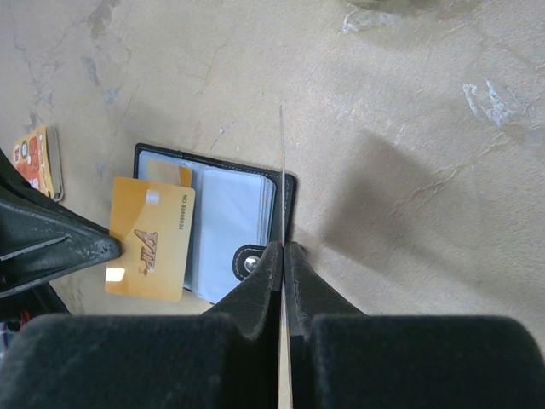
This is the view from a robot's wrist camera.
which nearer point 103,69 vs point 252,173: point 252,173
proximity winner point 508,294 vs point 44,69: point 508,294
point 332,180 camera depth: 21cm
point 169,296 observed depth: 27cm
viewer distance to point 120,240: 26cm
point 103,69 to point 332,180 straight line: 25cm
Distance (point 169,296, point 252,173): 11cm
